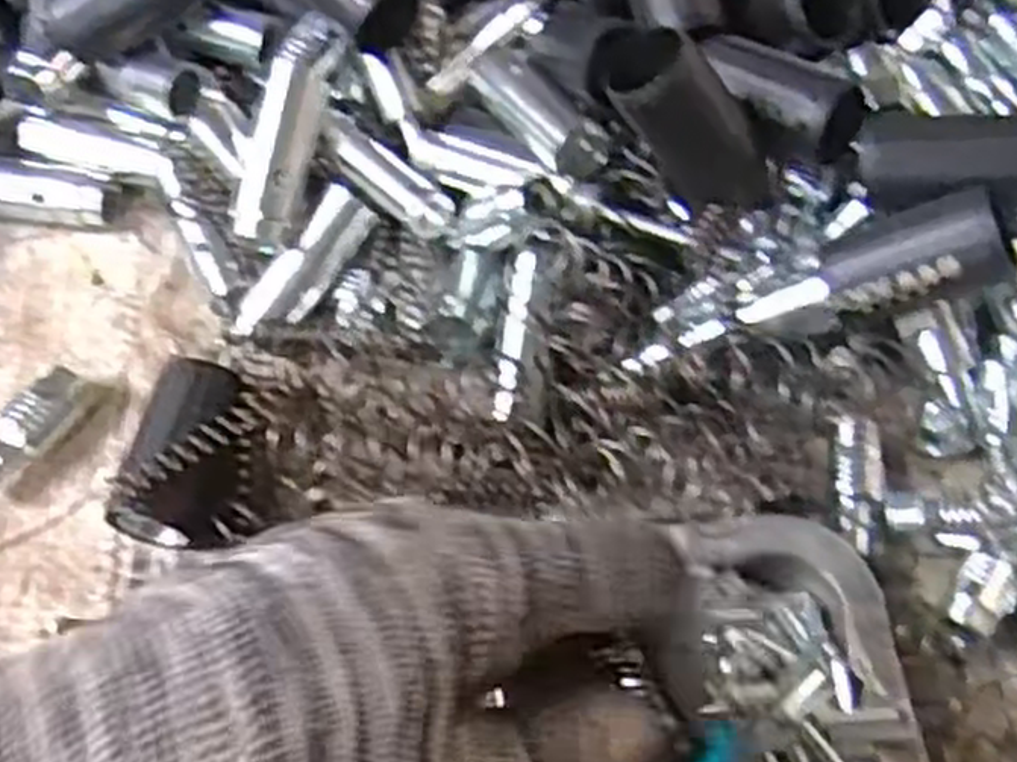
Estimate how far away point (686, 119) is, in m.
0.39
